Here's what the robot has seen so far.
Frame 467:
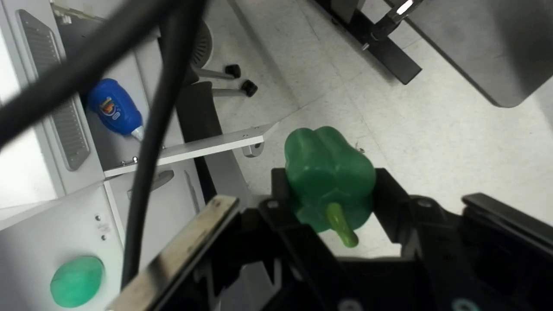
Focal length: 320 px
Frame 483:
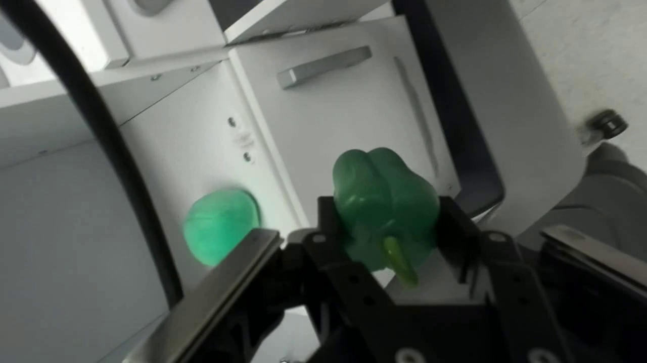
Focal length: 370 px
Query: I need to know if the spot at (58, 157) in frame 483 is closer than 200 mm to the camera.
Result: No
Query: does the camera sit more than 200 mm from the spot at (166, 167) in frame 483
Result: Yes
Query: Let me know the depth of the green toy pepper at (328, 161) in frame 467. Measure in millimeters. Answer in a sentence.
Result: The image puts the green toy pepper at (328, 161) in frame 467 at a depth of 149 mm.
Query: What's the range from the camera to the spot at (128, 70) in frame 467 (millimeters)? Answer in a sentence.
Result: The spot at (128, 70) in frame 467 lies at roughly 591 mm from the camera.
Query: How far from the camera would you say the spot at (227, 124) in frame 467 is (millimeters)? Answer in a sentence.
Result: The depth at the spot at (227, 124) in frame 467 is 1255 mm.
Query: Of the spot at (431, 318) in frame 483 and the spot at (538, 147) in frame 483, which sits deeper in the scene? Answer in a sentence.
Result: Between the spot at (431, 318) in frame 483 and the spot at (538, 147) in frame 483, the object deeper in the scene is the spot at (538, 147) in frame 483.
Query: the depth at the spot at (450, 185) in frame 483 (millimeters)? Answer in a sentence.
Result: The camera is separated from the spot at (450, 185) in frame 483 by 493 mm.
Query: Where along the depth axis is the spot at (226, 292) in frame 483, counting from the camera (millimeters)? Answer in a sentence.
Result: The image puts the spot at (226, 292) in frame 483 at a depth of 96 mm.
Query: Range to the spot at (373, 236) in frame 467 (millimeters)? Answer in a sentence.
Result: In camera coordinates, the spot at (373, 236) in frame 467 has a depth of 1244 mm.
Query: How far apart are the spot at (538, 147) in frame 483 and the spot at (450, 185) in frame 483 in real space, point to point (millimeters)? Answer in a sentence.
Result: The segment joining the spot at (538, 147) in frame 483 and the spot at (450, 185) in frame 483 has a length of 189 mm.
